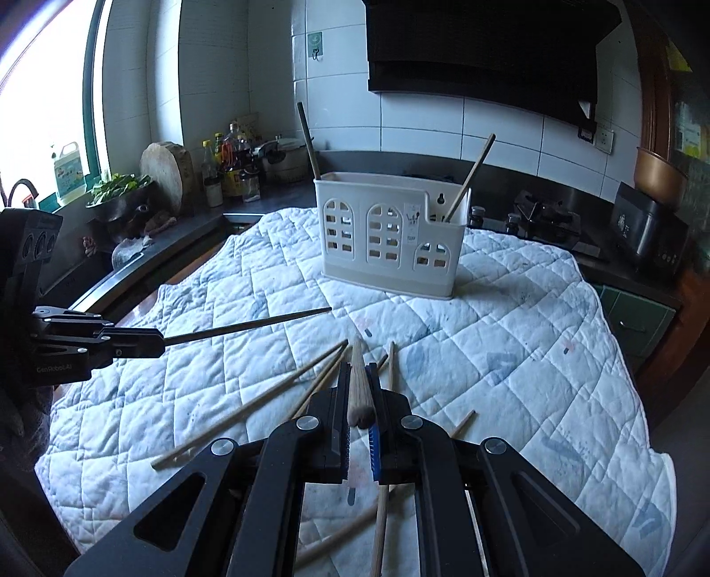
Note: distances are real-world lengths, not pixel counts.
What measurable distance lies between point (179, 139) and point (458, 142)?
3.611 feet

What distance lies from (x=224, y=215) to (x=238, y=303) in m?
0.57

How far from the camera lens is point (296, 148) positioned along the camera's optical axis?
94.1cm

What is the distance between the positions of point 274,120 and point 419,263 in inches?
46.07

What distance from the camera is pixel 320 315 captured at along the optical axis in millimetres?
333

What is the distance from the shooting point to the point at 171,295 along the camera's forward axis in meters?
0.36

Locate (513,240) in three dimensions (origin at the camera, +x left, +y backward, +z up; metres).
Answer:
(-0.348, -0.513, 0.135)

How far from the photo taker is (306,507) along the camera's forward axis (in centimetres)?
15.7

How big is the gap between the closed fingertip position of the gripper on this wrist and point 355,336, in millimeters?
173

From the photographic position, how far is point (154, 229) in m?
0.69

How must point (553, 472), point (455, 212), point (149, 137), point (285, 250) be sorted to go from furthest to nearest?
point (149, 137) → point (285, 250) → point (455, 212) → point (553, 472)

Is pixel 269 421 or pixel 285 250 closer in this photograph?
pixel 269 421

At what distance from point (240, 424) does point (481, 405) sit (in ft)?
0.73

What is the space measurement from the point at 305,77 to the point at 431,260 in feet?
3.70

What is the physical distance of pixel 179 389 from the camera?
0.785 ft

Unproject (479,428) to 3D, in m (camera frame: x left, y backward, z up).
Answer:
(-0.110, -0.204, -0.111)

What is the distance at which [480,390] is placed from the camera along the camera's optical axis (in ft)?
0.78

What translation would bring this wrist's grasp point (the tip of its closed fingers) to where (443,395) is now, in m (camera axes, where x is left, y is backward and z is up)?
(-0.083, -0.108, -0.051)

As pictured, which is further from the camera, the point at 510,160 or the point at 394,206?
the point at 510,160

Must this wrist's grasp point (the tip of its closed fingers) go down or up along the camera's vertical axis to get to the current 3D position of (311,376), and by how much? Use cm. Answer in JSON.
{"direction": "down", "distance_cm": 3.6}

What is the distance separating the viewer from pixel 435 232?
0.997 feet

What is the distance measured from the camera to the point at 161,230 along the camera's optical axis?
2.310ft

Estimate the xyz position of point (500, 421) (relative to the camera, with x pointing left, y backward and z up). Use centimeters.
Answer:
(-13.4, -20.7, -10.9)

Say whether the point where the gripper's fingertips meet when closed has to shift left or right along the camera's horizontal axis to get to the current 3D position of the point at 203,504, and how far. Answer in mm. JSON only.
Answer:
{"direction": "left", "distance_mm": 33}

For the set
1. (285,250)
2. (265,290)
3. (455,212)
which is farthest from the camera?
(285,250)

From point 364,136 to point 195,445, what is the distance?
3.812 feet

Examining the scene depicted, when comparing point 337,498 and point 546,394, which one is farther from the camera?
point 546,394
